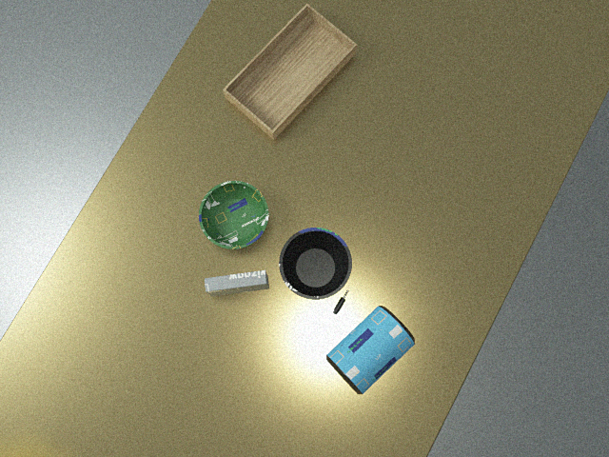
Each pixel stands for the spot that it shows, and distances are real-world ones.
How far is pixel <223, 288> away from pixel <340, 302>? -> 6.9 inches
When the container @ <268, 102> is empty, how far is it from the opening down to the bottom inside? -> 1.2 inches
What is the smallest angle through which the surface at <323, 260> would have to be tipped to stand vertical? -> 90 degrees
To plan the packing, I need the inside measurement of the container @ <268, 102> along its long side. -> 7.3 inches
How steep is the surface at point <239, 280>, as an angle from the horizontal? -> 0 degrees
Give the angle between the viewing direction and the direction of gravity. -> 11 degrees
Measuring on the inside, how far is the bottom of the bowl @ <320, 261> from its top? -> 1.8 inches
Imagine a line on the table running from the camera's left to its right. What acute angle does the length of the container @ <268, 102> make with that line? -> 48 degrees
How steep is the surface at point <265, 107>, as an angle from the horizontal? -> 0 degrees
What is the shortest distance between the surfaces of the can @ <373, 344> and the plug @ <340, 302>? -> 1.5 inches
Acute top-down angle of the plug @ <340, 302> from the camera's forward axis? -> 34 degrees
